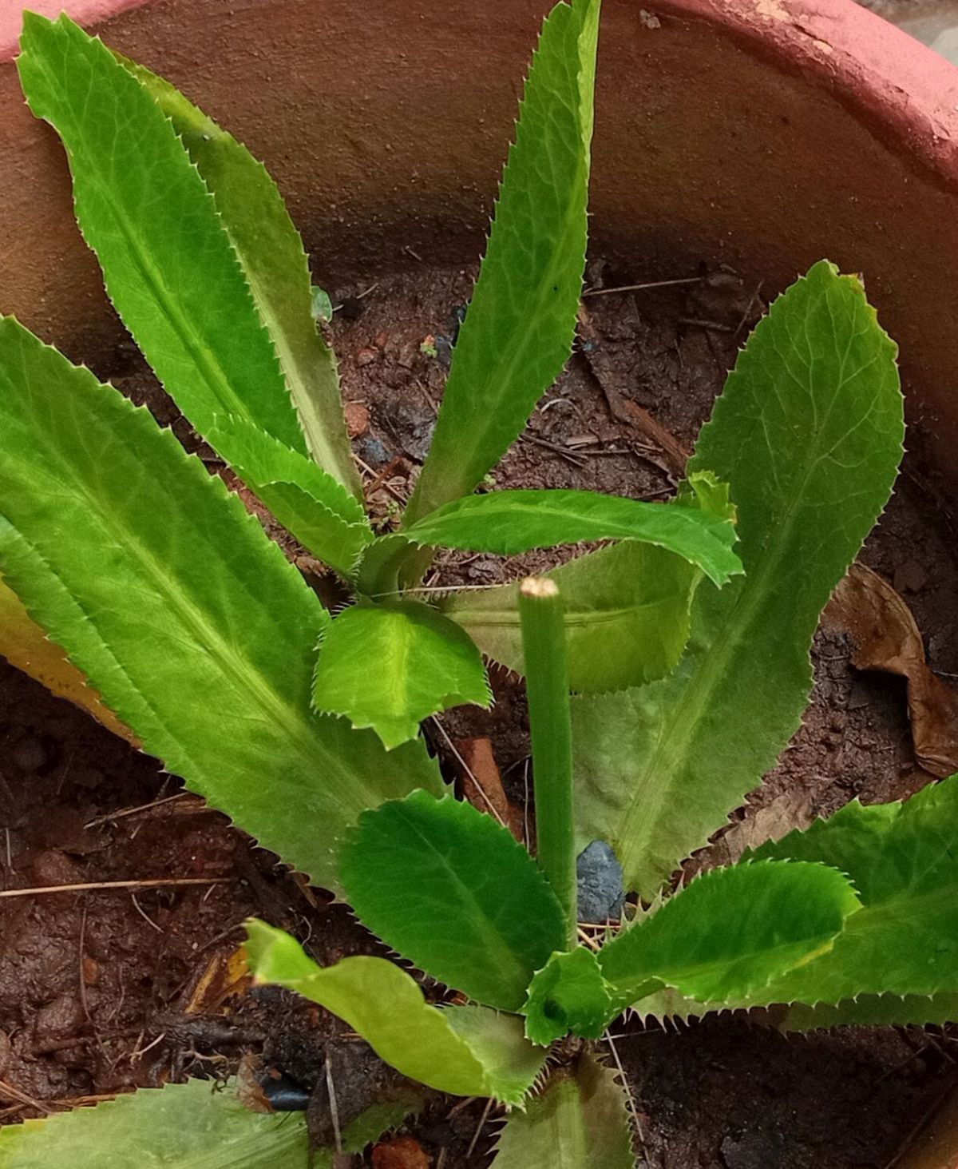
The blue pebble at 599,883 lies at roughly 360 millimeters from the camera.
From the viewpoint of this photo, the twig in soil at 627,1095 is 335 millimeters away.
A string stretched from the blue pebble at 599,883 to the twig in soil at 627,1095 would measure 45 millimeters.
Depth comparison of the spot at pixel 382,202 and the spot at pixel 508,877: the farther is the spot at pixel 382,202.
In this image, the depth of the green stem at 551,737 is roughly 306 millimeters.
